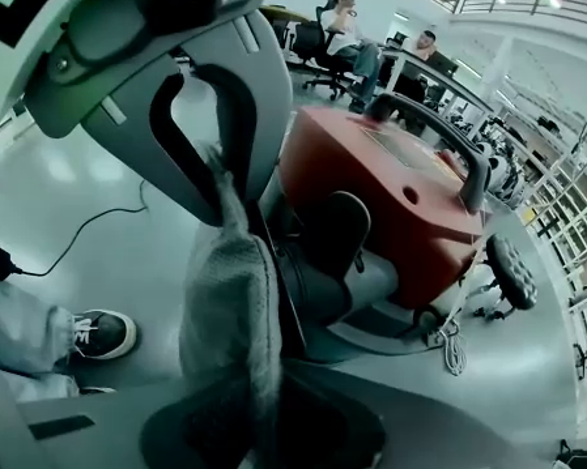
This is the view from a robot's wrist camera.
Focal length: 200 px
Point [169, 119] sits eight centimetres from the camera.
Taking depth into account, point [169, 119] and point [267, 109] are five centimetres apart.
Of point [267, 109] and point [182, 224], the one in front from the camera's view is point [267, 109].
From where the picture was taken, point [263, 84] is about seven centimetres away.
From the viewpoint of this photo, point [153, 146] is seven centimetres away.
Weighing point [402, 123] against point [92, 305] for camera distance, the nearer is point [92, 305].
